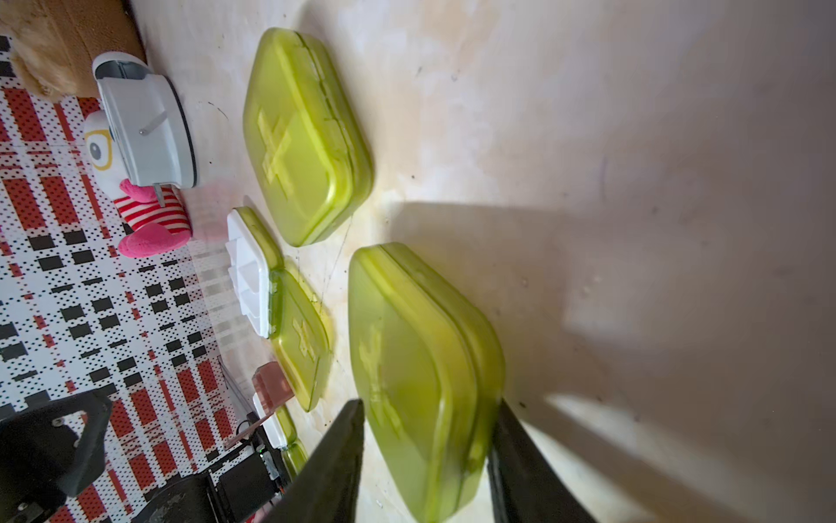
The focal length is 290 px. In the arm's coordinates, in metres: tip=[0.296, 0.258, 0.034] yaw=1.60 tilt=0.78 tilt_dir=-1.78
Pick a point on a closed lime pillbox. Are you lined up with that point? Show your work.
Closed lime pillbox: pixel (415, 353)
Spot straight below the gripper: (422, 424)
Gap right in the image: about 0.002 m
Gap up in the image: about 0.028 m
Image right, in the arm's axes = (cos(yaw), sin(yaw)) = (cos(1.60), sin(1.60)) = (-0.029, 1.000)
Image up, in the arm's axes = (-sin(yaw), cos(yaw)) = (-1.000, -0.029)
Move = gap right * image right + gap up * image up = 0.002 * (-0.029, 1.000) + 0.028 * (-1.000, -0.029) = (-0.028, 0.001) m
Target = tip + move = (0.296, 0.258) + (-0.028, 0.001) = (0.268, 0.259) m
Length of the move = sqrt((-0.028)^2 + 0.001^2) = 0.028 m
Lined up (within 0.02 m)? 0.028 >= 0.02, so no
